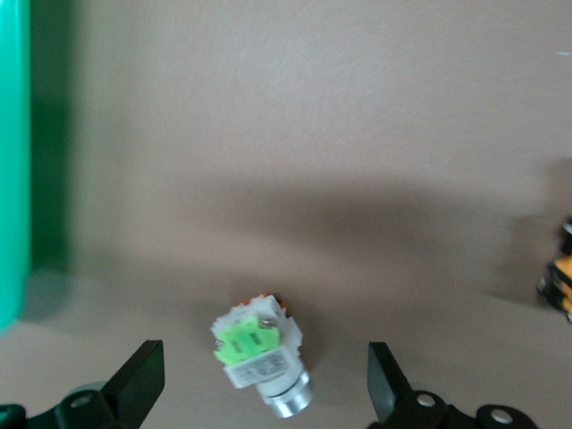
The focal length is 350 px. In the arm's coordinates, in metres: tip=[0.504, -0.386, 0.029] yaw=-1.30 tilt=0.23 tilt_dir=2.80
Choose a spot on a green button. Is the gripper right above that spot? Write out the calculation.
Green button: pixel (259, 350)
Going straight down, the gripper lands at: (275, 322)
Offset right in the image ≈ -0.008 m
Offset up in the image ≈ -0.015 m
Image right, in the arm's axes = (cos(yaw), sin(yaw)) = (cos(-1.30), sin(-1.30)) = (0.267, -0.964)
Image up, in the arm's axes = (-sin(yaw), cos(yaw)) = (0.964, 0.267)
Move = offset right × image right + offset up × image up = -0.008 × (0.267, -0.964) + (-0.015) × (0.964, 0.267) = (-0.017, 0.004) m
Target = tip + move = (0.504, -0.386) + (-0.017, 0.004) = (0.487, -0.382) m
Distance to move = √((-0.017)² + 0.004²) = 0.017 m
Lined up (within 0.02 m)? 0.017 < 0.02, so yes
